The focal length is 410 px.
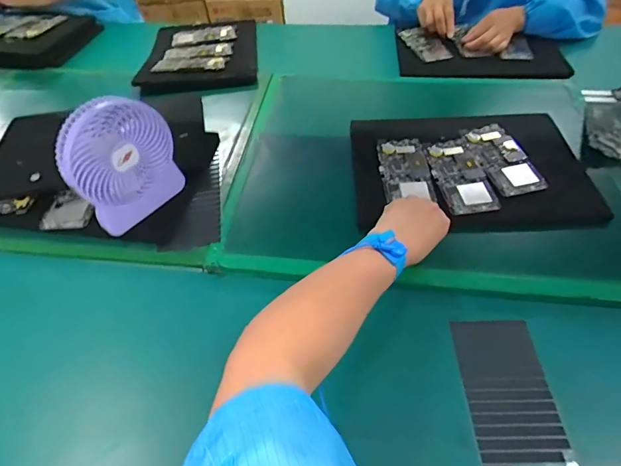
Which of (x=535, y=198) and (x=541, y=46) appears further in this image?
(x=541, y=46)

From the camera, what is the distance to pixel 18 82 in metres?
0.864

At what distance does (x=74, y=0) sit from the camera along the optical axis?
3.304 feet

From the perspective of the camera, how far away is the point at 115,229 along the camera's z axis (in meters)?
0.561

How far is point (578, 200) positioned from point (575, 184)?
0.101 ft

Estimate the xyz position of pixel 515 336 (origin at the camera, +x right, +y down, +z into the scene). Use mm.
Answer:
(238, 120, 478)

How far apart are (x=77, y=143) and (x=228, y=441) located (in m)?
0.411

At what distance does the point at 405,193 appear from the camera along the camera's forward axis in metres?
0.586

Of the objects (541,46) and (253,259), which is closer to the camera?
(253,259)

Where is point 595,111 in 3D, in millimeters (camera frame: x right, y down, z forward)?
(450, -191, 650)

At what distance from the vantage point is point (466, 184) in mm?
590

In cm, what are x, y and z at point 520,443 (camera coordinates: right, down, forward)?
(20.7, 20.8, 40.6)

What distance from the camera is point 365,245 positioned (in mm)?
429

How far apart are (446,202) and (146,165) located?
415 millimetres

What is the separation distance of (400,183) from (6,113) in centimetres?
102.0

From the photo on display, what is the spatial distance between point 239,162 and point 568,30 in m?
0.670

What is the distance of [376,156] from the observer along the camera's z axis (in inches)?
25.59

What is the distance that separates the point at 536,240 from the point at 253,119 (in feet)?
1.655

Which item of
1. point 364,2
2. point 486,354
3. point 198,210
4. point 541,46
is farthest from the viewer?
point 364,2

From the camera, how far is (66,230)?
1.935ft

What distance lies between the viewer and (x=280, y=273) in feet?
1.775

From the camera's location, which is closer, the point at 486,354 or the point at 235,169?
the point at 486,354

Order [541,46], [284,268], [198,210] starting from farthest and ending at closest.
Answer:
[541,46] > [198,210] > [284,268]
